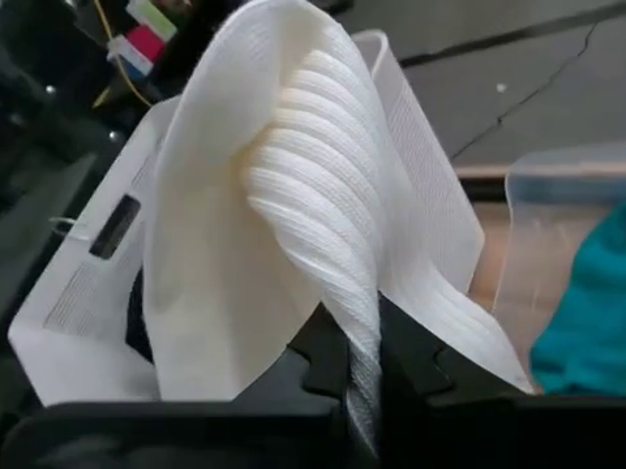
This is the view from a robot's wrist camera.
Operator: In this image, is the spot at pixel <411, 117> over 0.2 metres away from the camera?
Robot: yes
